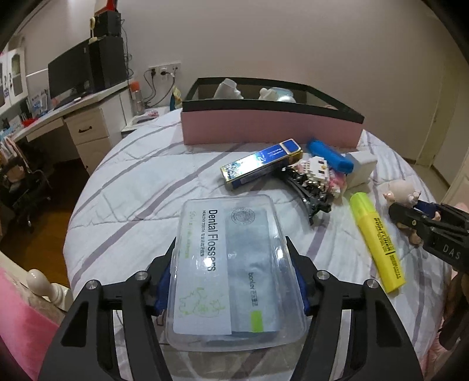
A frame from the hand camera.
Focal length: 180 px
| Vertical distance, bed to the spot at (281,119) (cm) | 3.2 |
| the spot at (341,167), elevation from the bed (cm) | 2.7 |
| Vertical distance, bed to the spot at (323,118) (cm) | 4.1 |
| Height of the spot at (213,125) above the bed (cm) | 2.3 |
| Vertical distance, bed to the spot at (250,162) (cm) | 1.8 |
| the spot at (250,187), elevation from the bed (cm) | 0.0 |
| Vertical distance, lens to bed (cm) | 10.8 |
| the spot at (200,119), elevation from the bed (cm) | 3.1 |
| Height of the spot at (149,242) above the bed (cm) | 0.0 |
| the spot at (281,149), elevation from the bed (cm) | 2.7 |
